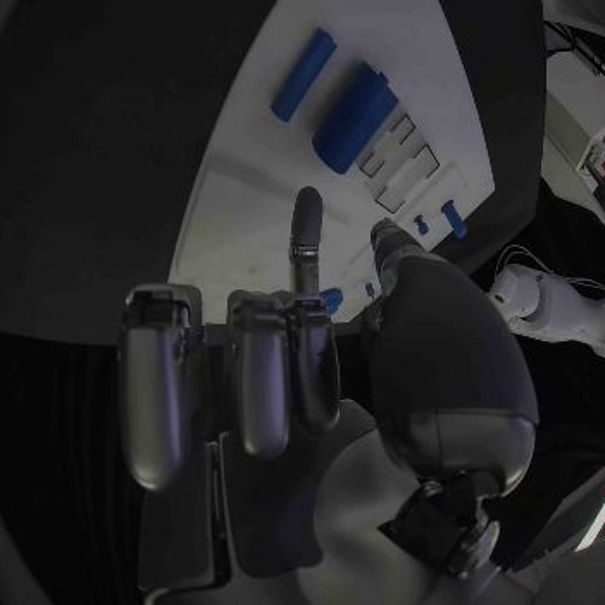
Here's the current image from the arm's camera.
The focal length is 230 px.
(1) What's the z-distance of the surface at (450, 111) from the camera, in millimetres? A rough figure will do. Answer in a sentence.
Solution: The depth of the surface at (450, 111) is 156 mm.
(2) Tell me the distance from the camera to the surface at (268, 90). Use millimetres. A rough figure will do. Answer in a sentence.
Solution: The estimated depth of the surface at (268, 90) from the camera is 121 mm.
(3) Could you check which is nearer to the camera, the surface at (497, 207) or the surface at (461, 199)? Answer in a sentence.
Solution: When the surface at (497, 207) and the surface at (461, 199) are compared by distance to the camera, the closer is the surface at (461, 199).
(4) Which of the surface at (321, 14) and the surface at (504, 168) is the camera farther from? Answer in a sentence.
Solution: Looking at the surface at (321, 14) and the surface at (504, 168), the one further back is the surface at (504, 168).
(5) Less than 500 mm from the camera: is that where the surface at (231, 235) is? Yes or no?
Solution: yes
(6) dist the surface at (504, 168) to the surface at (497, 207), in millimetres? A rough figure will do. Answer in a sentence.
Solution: The actual distance between the surface at (504, 168) and the surface at (497, 207) is close to 119 mm.
